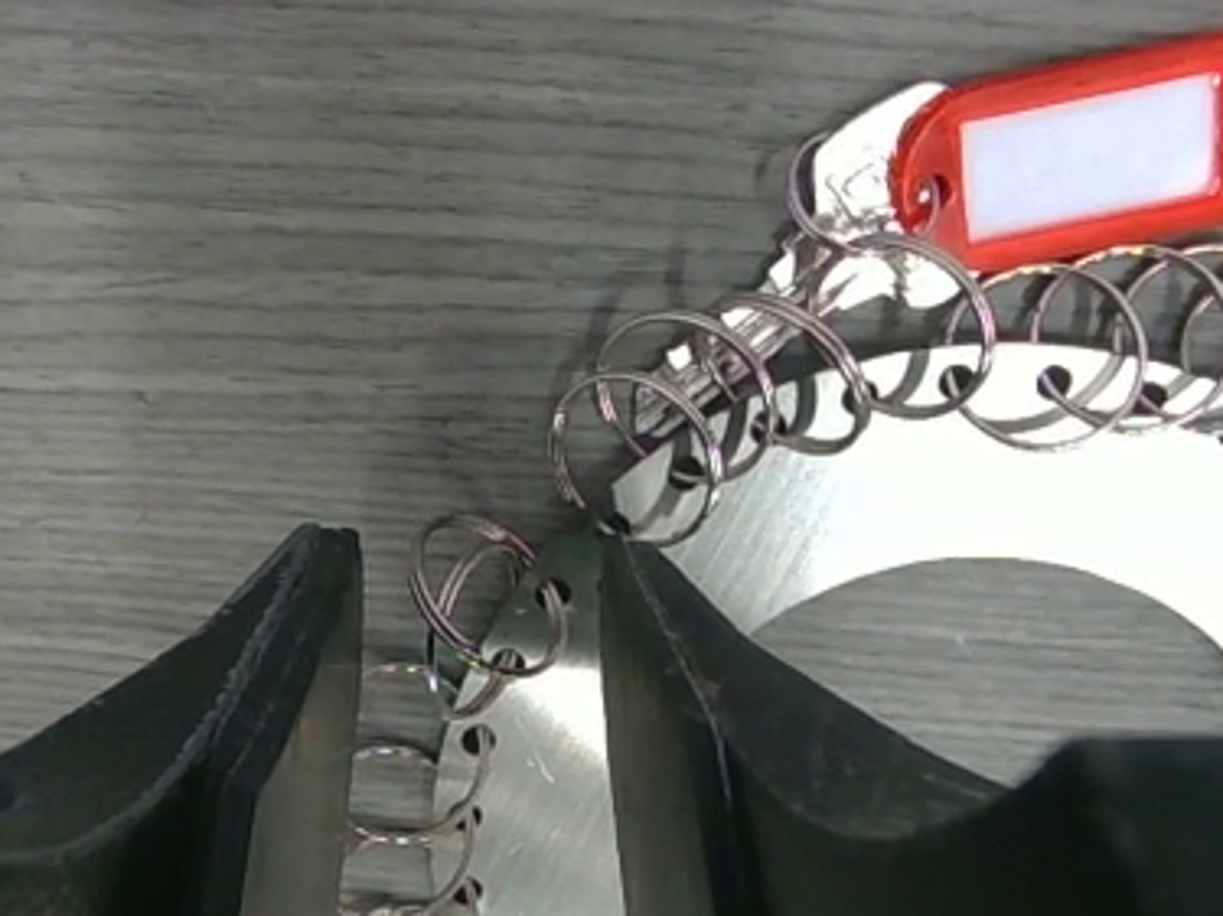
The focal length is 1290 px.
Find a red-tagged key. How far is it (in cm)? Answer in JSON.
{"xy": [1165, 141], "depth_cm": 14.6}
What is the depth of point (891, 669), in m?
0.166
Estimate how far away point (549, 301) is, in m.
0.156
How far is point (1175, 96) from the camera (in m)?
0.145
